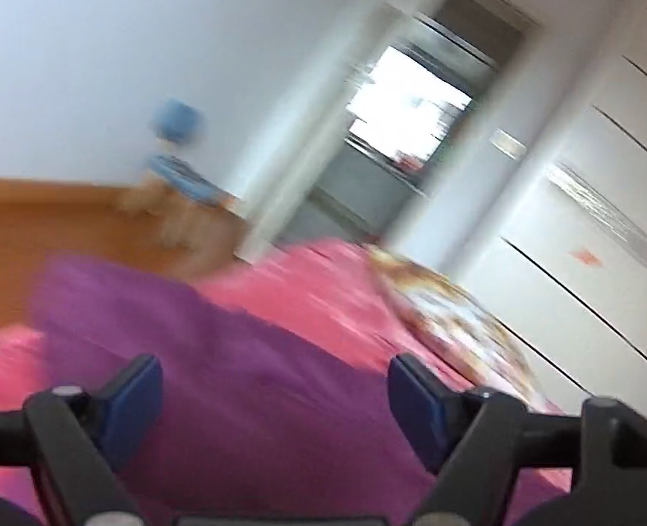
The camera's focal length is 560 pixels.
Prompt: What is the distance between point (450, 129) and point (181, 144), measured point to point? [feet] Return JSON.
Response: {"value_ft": 4.8}

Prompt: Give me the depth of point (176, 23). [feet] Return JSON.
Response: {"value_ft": 5.0}

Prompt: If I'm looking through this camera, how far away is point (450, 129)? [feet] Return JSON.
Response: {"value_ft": 9.2}

